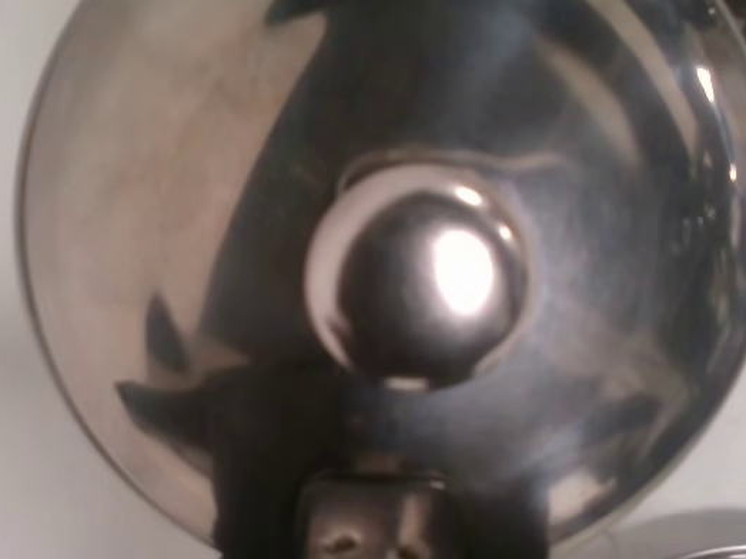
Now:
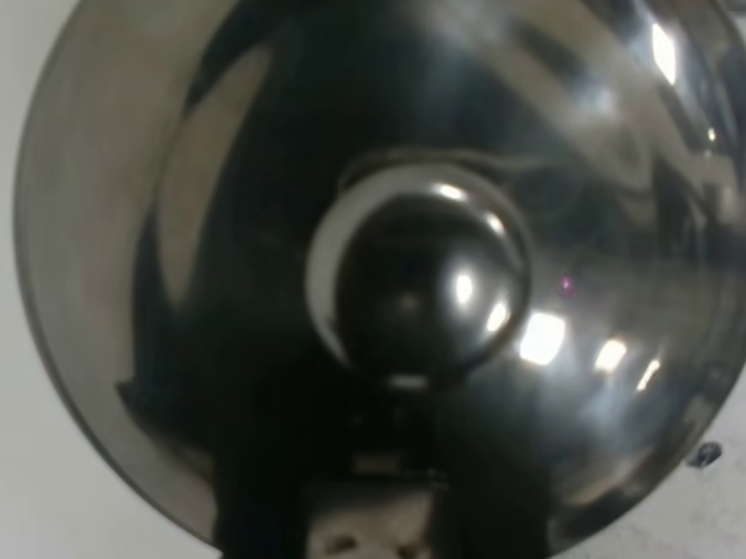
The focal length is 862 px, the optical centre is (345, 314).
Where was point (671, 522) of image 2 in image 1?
out of view
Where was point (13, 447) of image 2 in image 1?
out of view
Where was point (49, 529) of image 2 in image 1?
out of view
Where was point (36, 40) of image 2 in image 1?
out of view
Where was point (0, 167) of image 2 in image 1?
out of view
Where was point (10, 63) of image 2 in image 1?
out of view
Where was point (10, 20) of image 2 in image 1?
out of view
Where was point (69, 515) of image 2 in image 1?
out of view
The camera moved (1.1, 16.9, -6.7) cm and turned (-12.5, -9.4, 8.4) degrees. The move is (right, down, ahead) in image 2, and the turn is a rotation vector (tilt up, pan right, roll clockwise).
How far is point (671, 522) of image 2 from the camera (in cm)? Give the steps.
In image 1: out of view, so can't triangulate
Depth ≈ 26.7 cm
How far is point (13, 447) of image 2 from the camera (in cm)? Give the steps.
In image 1: out of view, so can't triangulate
Depth ≈ 35.8 cm
